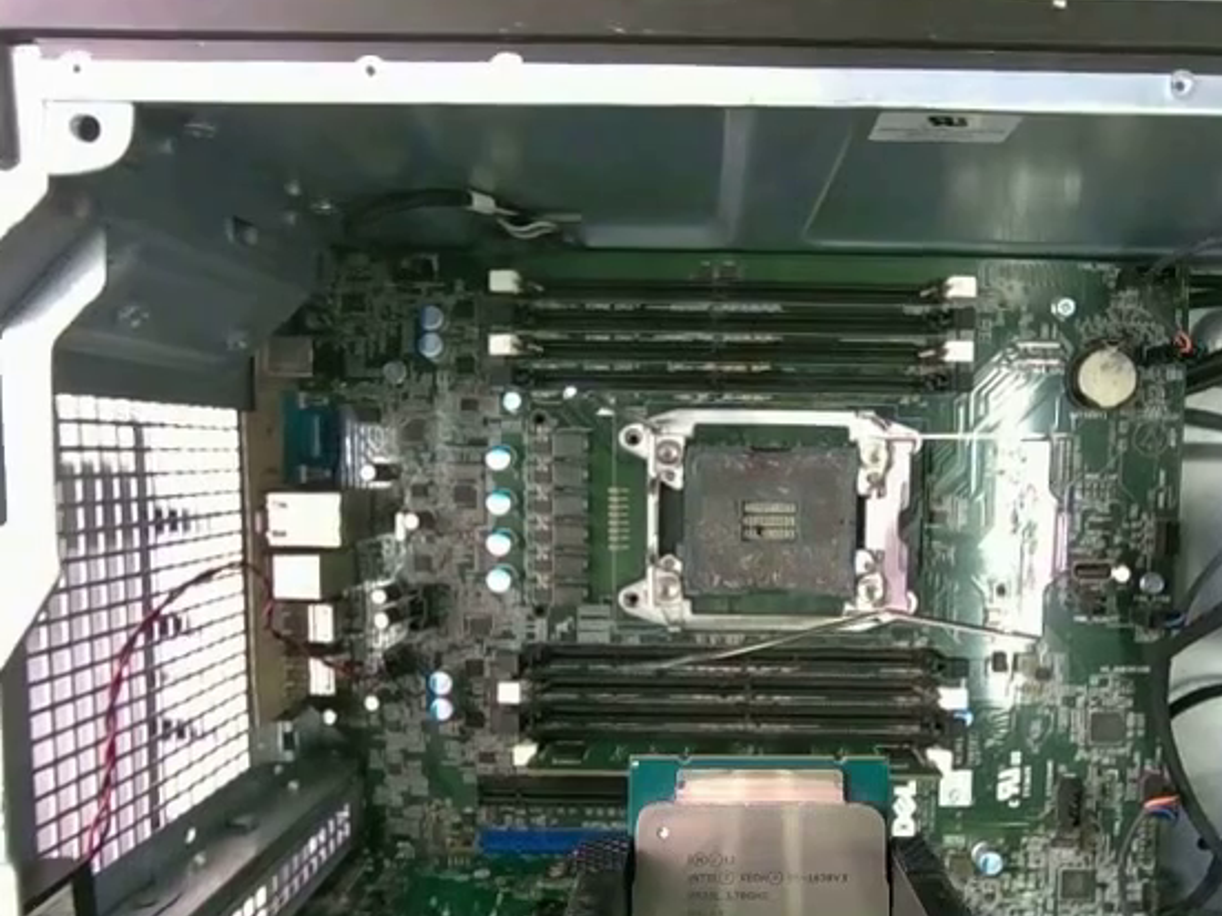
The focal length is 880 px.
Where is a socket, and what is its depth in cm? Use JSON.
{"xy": [766, 517], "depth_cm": 30.2}
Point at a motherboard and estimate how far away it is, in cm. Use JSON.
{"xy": [422, 493], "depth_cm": 30.2}
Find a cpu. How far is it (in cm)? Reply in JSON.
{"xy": [757, 912], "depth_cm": 14.7}
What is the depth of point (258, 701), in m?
0.274
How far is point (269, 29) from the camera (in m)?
0.146
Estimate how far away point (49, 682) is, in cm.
17.9
